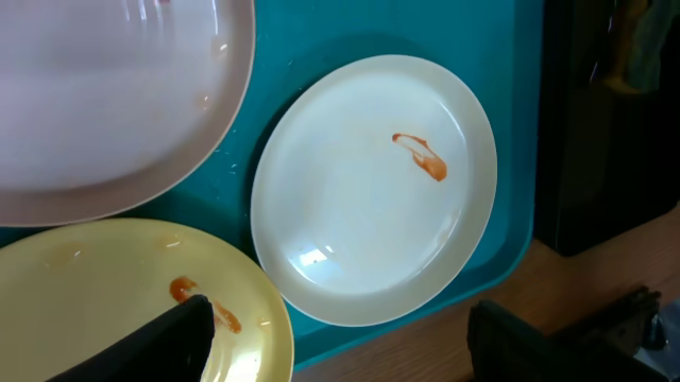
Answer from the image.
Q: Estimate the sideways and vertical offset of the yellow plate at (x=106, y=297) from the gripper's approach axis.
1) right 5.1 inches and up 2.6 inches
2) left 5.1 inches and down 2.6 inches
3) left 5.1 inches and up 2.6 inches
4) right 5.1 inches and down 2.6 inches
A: 2
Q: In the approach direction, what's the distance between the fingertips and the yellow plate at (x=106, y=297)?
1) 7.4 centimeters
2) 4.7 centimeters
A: 1
